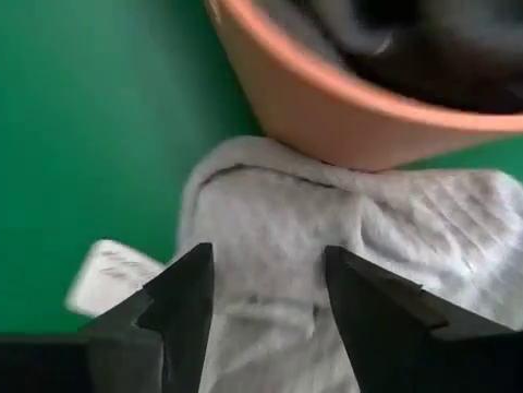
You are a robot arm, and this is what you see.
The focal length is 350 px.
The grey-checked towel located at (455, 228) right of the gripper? yes
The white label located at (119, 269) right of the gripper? no
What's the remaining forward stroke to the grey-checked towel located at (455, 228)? about 2.3 centimetres
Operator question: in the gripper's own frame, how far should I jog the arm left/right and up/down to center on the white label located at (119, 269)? 6.8 centimetres left, then 3.6 centimetres down
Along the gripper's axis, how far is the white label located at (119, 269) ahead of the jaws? about 5.1 centimetres
